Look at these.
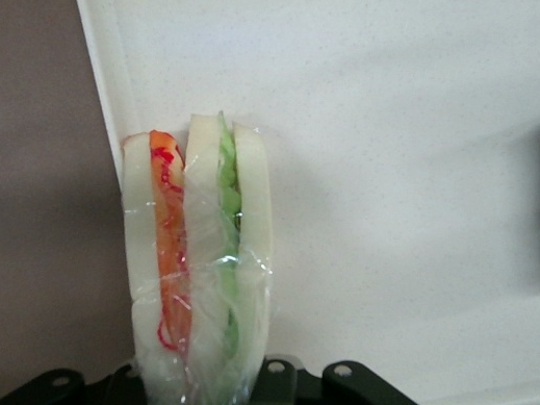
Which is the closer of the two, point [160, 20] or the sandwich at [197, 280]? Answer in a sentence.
Of point [160, 20] and the sandwich at [197, 280], the shallower in depth is the sandwich at [197, 280].
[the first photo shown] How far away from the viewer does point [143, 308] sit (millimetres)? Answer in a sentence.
The z-distance from the camera to point [143, 308] is 117 mm.
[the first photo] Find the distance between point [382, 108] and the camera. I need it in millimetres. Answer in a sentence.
Point [382, 108] sits 171 mm from the camera.
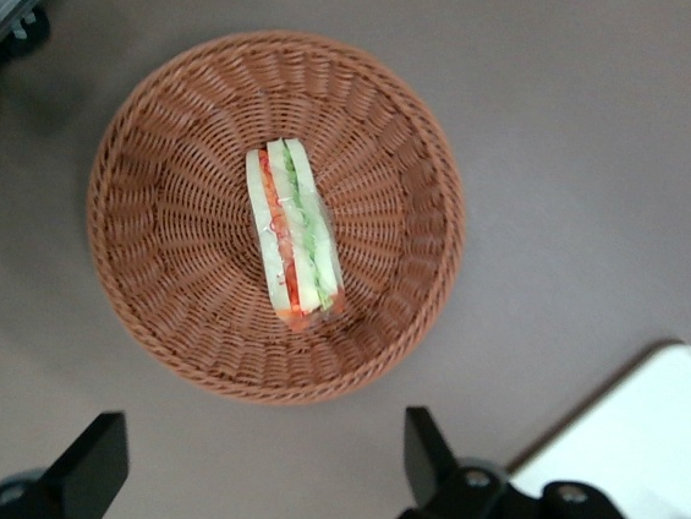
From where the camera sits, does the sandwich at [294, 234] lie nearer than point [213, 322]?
yes
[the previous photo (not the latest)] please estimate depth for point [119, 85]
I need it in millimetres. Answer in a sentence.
From the lens, point [119, 85] is about 165 mm away.
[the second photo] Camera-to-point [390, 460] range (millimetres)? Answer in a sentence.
The z-distance from the camera to point [390, 460] is 474 mm.
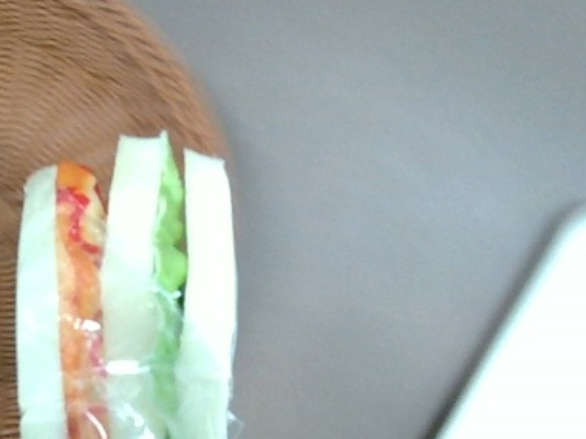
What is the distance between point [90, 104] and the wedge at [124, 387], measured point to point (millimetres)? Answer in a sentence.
Going straight from point [90, 104] to the wedge at [124, 387] covers 282 mm.
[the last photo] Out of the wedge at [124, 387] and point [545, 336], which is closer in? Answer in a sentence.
In the depth comparison of the wedge at [124, 387] and point [545, 336], the closer one is the wedge at [124, 387].
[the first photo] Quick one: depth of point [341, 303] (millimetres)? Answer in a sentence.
The distance from the camera to point [341, 303] is 185 mm.
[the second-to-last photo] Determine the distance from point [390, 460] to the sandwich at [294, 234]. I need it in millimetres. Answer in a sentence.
The distance of point [390, 460] from the sandwich at [294, 234] is about 263 mm.
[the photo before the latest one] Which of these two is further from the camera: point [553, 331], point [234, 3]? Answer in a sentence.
Of point [553, 331] and point [234, 3], the one with the larger depth is point [553, 331].
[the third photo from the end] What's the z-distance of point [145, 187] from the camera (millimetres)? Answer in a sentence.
From the lens, point [145, 187] is about 133 mm away.
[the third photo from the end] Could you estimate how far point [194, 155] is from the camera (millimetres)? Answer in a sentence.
Point [194, 155] lies at roughly 143 mm from the camera.
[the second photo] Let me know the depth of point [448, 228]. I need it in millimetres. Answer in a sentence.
Relative to the camera, point [448, 228] sits at a depth of 381 mm.
